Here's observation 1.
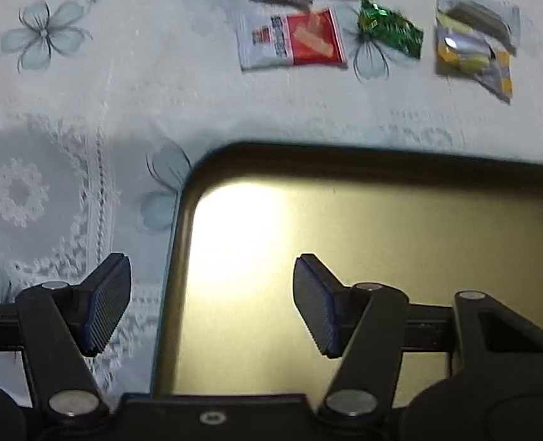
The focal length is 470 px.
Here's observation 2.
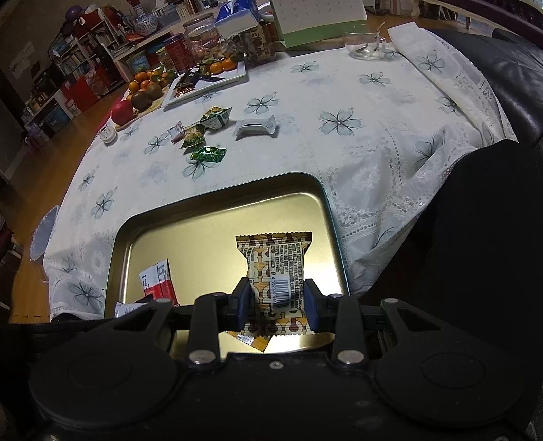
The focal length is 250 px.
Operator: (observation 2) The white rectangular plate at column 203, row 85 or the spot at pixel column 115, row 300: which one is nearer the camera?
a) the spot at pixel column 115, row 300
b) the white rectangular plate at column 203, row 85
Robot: a
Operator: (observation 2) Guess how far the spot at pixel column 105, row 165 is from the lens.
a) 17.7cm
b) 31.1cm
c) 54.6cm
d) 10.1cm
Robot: c
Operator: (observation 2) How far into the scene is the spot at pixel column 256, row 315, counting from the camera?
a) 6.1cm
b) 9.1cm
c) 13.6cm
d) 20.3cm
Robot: c
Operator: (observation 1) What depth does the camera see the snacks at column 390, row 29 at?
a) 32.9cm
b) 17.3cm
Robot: a
